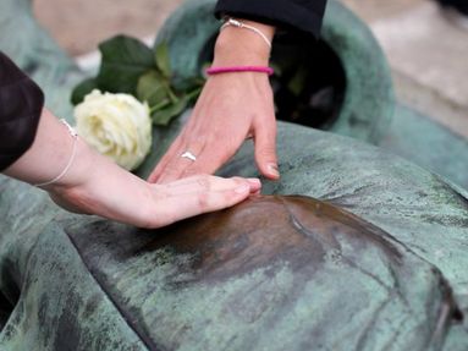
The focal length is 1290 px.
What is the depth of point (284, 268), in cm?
92.7
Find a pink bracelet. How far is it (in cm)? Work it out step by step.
Pixel: (240, 70)
Endpoints: (207, 70), (273, 70)
Size in pixels = 273 − 207 = 66 px
True size ≈ 5.9 cm
Distance from the camera = focal length × true size / size in pixels = 1290 × 5.9 / 66 = 115.3 cm
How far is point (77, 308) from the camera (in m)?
0.991
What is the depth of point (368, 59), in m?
1.367
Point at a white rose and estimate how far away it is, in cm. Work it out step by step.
Pixel: (115, 126)
Endpoints: (83, 100), (147, 153)
Size in pixels = √((147 − 83)² + (153 − 100)²) = 83 px
True size ≈ 7.7 cm
Distance from the camera = focal length × true size / size in pixels = 1290 × 7.7 / 83 = 119.7 cm
